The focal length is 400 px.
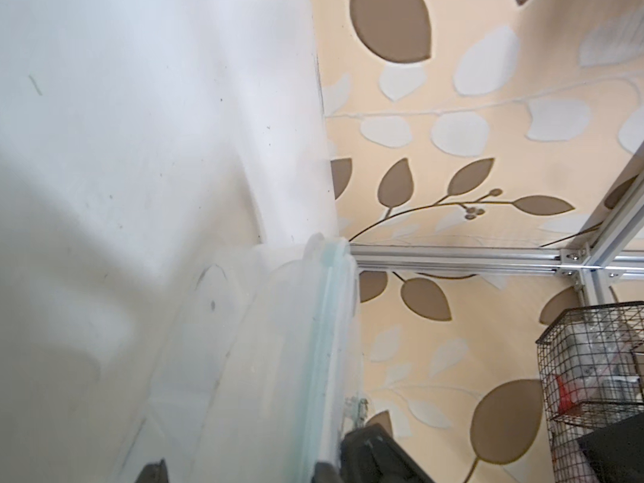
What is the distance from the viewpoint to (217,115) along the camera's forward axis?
0.180m

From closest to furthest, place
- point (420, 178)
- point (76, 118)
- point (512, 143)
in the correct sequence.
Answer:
point (76, 118) → point (512, 143) → point (420, 178)

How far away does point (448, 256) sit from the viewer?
2.618ft

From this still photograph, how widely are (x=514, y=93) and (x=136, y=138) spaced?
0.515 metres

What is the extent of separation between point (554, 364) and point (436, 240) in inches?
10.09

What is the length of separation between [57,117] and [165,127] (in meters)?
0.050

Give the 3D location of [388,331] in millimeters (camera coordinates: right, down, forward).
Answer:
(113, 155, 760)

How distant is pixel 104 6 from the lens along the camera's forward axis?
100mm

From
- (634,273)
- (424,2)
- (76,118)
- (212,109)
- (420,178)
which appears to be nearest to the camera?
(76,118)

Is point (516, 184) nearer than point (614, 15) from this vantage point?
No

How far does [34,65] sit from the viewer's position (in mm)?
78

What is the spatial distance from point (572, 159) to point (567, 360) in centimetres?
24.7

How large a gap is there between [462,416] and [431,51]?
507mm

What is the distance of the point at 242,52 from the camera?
0.694ft

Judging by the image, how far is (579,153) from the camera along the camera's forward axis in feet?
1.977

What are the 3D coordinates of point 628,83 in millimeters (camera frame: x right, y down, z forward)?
(321, -159, 520)

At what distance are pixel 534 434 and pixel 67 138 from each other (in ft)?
2.437

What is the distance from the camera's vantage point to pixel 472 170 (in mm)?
637

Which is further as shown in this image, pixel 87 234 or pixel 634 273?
pixel 634 273

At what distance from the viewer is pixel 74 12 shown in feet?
0.293

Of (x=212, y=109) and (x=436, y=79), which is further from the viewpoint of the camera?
(x=436, y=79)

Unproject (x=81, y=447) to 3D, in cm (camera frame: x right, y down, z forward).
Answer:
(-6.6, 5.3, 9.6)

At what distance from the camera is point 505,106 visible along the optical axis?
54.7cm
